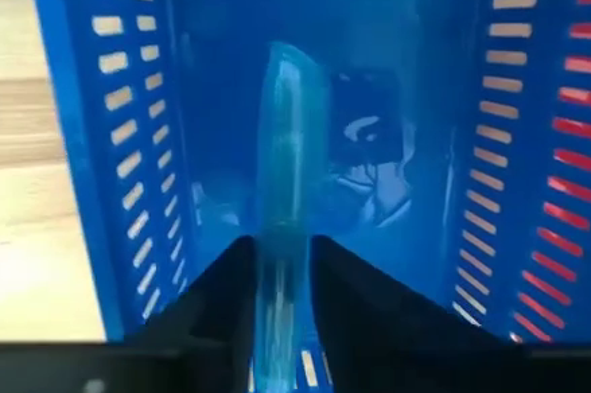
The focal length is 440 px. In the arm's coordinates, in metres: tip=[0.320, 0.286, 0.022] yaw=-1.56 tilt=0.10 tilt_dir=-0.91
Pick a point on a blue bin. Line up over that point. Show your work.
Blue bin: pixel (489, 39)
Where the gripper would land: (286, 258)
Gap right in the picture ≈ 0.060 m
Gap up in the picture ≈ 0.053 m
Picture right, in the arm's axes = (cos(yaw), sin(yaw)) = (cos(-1.56), sin(-1.56)) = (0.011, -1.000)
Picture up, in the arm's axes = (-sin(yaw), cos(yaw)) = (1.000, 0.011)
Move = gap right × picture right + gap up × picture up = 0.060 × (0.011, -1.000) + 0.053 × (1.000, 0.011) = (0.054, -0.059) m
Target = tip + move = (0.320, 0.286) + (0.054, -0.059) = (0.374, 0.227) m
Distance to move = √(0.054² + (-0.059)²) = 0.080 m
Already lined up (within 0.02 m)? 0.080 ≥ 0.02, so no
